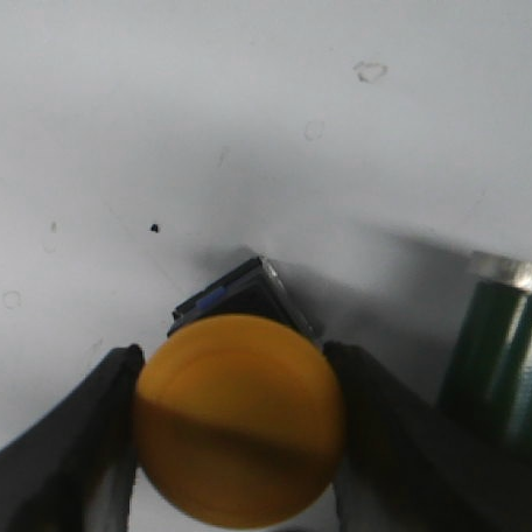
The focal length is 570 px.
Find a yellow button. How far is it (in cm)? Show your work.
Pixel: (239, 413)
Edge pixels: (239, 315), (239, 527)
Size in the image = 527 - 315 = 212 px
Real size ≈ 3.7 cm
Depth = focal length × real size / size in the image = 570 × 3.7 / 212 = 9.9 cm
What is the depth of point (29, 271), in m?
0.17
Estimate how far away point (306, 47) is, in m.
0.17
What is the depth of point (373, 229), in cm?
17.3
